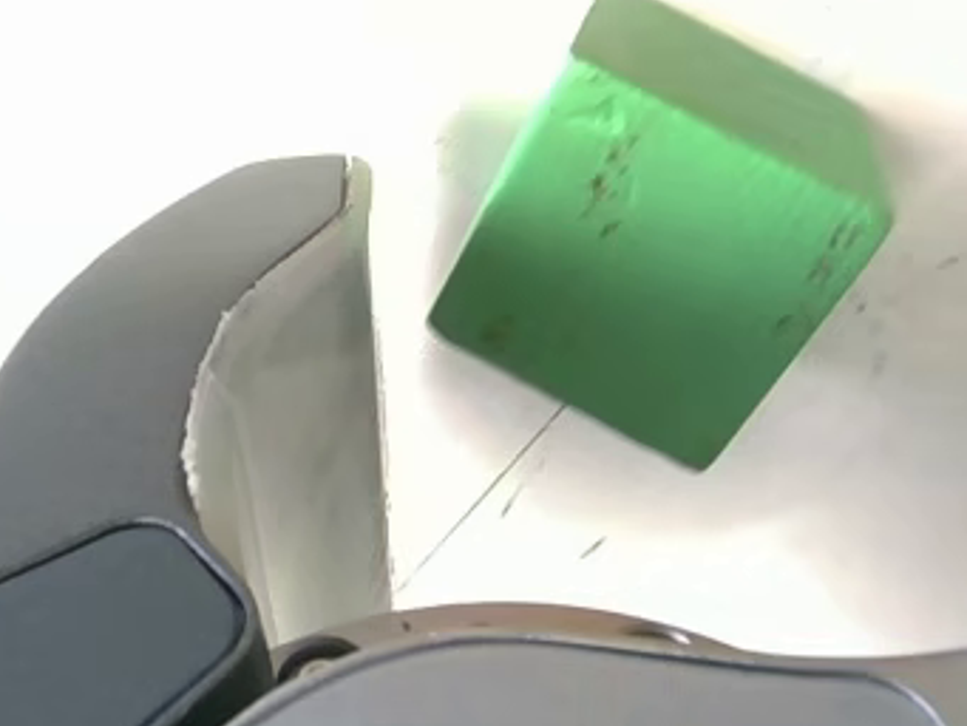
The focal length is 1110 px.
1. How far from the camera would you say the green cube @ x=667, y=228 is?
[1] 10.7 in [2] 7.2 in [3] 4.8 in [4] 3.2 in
3
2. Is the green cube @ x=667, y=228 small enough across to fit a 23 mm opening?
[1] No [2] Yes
1
